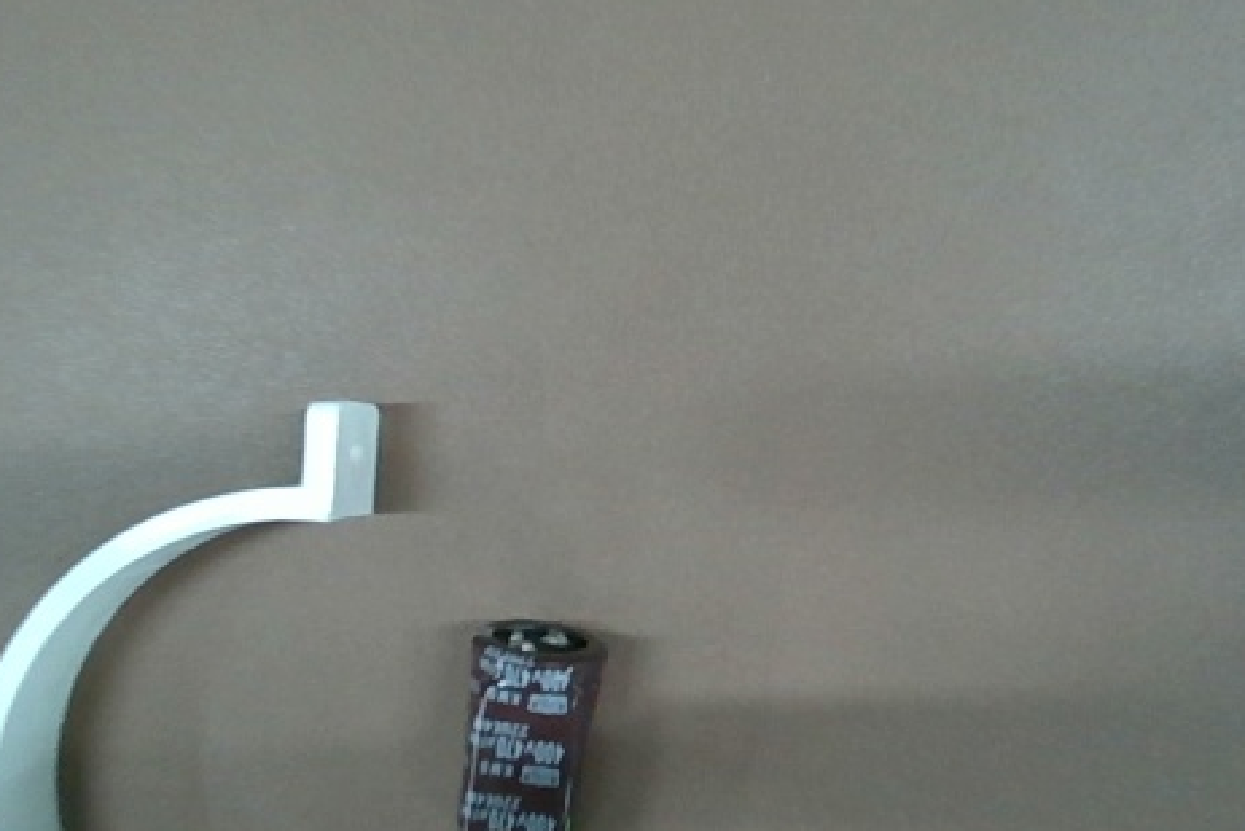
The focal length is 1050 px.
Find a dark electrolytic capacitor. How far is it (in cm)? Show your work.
Position in the image: (528, 773)
Edges: (463, 768), (576, 780)
Apparent size = sqrt((576 - 463)**2 + (780 - 768)**2) = 114 px
Actual size ~ 2.4 cm
Depth = focal length * actual size / apparent size = 1050 * 2.4 / 114 = 22.1 cm
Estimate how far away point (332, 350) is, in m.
0.237
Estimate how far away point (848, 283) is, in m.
0.224
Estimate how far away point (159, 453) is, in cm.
24.4
